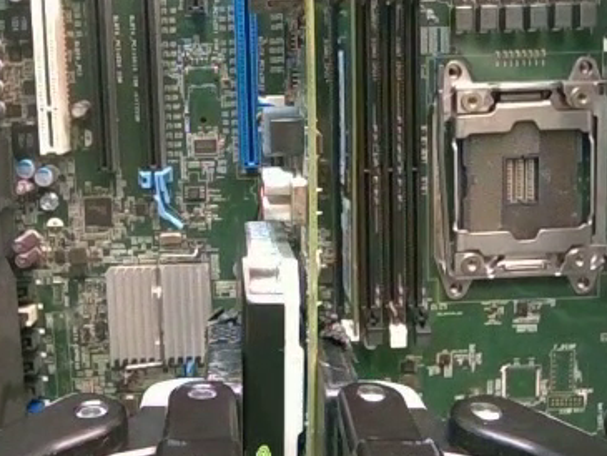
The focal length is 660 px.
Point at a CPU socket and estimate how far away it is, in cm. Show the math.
Location: (519, 148)
Endpoints: (521, 82), (521, 278)
Size in the image = 278 - 82 = 196 px
Actual size ≈ 8.4 cm
Distance from the camera = focal length * actual size / size in the image = 660 * 8.4 / 196 = 28.3 cm
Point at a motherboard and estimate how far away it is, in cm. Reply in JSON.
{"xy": [523, 232], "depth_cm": 28.0}
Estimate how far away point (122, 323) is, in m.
0.28
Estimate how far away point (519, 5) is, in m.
0.27
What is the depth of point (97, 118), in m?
0.28
